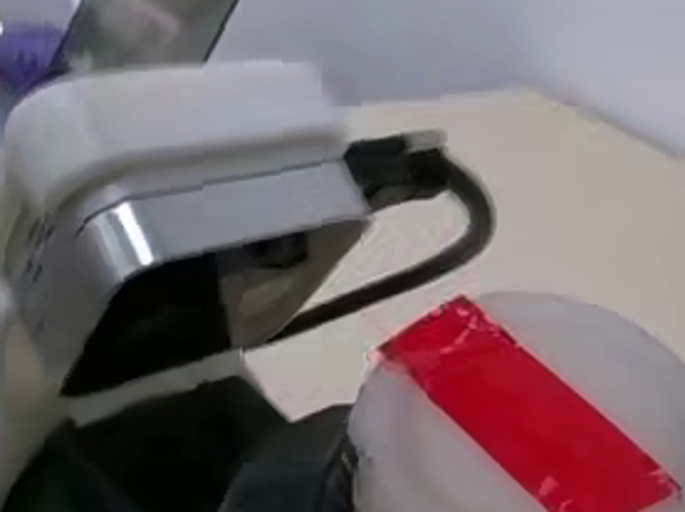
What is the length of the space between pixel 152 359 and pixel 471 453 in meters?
0.09

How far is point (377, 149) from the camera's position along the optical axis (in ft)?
0.54

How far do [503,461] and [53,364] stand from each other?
0.08m

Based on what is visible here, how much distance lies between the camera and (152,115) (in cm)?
13.2

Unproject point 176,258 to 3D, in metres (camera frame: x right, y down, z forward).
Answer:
(-0.021, 0.000, 0.127)

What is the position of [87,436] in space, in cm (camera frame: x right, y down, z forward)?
(-4.4, 3.1, 17.1)

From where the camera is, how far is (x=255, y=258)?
141 millimetres

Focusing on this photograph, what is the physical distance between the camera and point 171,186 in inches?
5.13

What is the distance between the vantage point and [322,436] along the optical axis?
8.7 centimetres

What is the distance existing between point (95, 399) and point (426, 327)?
86 mm

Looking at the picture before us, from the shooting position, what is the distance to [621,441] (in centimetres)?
8.4

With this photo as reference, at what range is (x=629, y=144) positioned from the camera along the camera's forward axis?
32.53 inches

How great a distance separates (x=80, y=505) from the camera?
0.16 m

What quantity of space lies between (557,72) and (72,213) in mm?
825

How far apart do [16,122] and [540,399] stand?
8.0 centimetres

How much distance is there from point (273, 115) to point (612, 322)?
2.51 inches

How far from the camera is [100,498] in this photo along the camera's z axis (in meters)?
0.16

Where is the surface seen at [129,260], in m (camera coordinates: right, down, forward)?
(-0.026, 0.001, 0.124)
